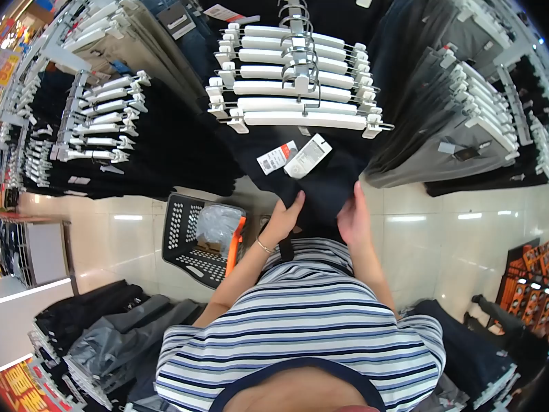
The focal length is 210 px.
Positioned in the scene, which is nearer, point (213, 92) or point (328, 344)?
point (328, 344)

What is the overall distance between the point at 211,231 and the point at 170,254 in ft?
1.23

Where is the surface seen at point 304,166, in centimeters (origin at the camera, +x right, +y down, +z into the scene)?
(6.3, -8.2, 43.2)

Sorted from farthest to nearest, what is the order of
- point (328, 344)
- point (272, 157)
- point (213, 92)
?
1. point (272, 157)
2. point (213, 92)
3. point (328, 344)

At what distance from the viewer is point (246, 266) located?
411mm

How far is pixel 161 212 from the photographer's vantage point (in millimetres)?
1573

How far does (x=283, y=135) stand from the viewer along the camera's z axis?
0.41 metres

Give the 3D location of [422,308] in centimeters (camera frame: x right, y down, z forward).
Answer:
(125.4, 85.9, 130.2)

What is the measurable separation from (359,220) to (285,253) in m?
0.19

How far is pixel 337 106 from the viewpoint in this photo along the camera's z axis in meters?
0.31

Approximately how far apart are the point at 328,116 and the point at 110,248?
2396mm

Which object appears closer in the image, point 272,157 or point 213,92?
point 213,92

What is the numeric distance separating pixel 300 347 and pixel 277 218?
243 mm

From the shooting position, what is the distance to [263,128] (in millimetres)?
386

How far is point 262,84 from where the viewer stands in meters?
0.30

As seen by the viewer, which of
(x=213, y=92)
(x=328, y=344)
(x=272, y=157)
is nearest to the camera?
(x=328, y=344)

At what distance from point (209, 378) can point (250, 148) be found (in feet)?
1.32

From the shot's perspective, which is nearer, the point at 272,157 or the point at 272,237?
the point at 272,237

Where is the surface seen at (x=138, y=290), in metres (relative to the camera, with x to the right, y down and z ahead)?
(-1.304, 0.820, 1.607)

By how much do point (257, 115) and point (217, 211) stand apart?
112.4 centimetres

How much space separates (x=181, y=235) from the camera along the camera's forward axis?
118.3 centimetres

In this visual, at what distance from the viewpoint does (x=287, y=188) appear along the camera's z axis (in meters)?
0.38

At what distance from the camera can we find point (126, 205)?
5.309 ft
